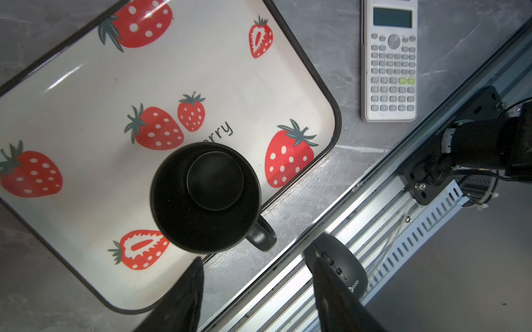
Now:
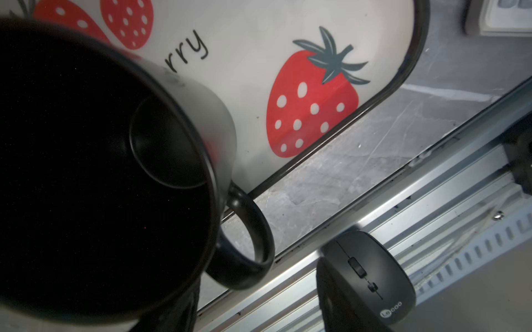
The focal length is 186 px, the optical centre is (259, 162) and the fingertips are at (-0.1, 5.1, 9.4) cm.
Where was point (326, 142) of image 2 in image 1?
[299, 178]
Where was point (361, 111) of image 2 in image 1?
[316, 159]
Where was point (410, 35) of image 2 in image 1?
[334, 121]
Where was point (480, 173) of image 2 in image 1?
[392, 193]
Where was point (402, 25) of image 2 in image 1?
[330, 117]
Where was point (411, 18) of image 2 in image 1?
[332, 114]
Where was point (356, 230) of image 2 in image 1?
[325, 234]
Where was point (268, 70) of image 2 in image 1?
[264, 140]
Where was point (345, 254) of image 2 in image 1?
[319, 250]
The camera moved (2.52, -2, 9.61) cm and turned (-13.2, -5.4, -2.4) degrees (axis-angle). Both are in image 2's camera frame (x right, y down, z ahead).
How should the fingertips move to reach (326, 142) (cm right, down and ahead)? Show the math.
In image 1: (299, 178)
Lens distortion: small
Without the rotation = (299, 178) rotated by (13.2, 5.4, 2.4) degrees = (318, 137)
Disparity in x = 318 - 326 = -8 px, too small to triangulate
Estimated depth ≈ 13.8 cm
Right of the camera = (x - centre x) × depth / focal length = (326 - 259) × 13.8 / 186 = 5.0 cm
Down from the camera = (y - centre y) × depth / focal length = (142 - 162) × 13.8 / 186 = -1.5 cm
From the fingertips = (right, down, depth) - fingertips = (5.0, -1.5, 13.8) - (-0.1, 5.1, 9.4) = (5.1, -6.6, 4.4) cm
Between the fingers? no
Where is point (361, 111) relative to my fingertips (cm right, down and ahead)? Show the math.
In image 1: (316, 159)
Lens distortion: small
Without the rotation = (316, 159) rotated by (13.2, 5.4, 2.4) degrees = (339, 117)
Disparity in x = 339 - 361 = -22 px
Pixels from centre = 339 - 259 = 80 px
Depth = (focal length × move right - pixels from centre × move ahead) / disparity = (186 × 2.52 - 80 × 9.61) / (-22) = (468.72 - 768.8) / (-22) = -300.08 / (-22) = 13.6 cm
Right of the camera ≈ 7.5 cm
Down from the camera ≈ -3.5 cm
From the fingertips = (right, down, depth) - fingertips = (7.5, -3.5, 13.6) - (-0.1, 5.1, 9.4) = (7.6, -8.6, 4.2) cm
Between the fingers? no
